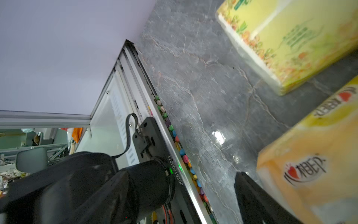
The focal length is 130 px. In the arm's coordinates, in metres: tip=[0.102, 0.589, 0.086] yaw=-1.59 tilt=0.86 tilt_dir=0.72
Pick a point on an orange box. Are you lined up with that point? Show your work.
Orange box: pixel (310, 174)
Where the gripper would land if it went straight down: (218, 160)
Offset right in the image ≈ 0.076 m
Offset up in the image ≈ 0.009 m (as if seen from straight overhead; perspective puts the point's pixel below the landing spot)
Image right, in the arm's axes = (cos(yaw), sin(yaw)) = (cos(-1.59), sin(-1.59)) = (-0.019, -1.000)
Image up, in the arm's axes = (-sin(yaw), cos(yaw)) = (1.000, -0.019)
Move = offset right × image right + offset up × image up = 0.076 × (-0.019, -1.000) + 0.009 × (1.000, -0.019) = (0.008, -0.076) m
Target = tip + move = (0.102, 0.589) + (0.008, -0.076) = (0.110, 0.513) m
Distance to move = √(0.008² + (-0.076)²) = 0.076 m
Lined up (within 0.02 m)? 0.076 ≥ 0.02, so no
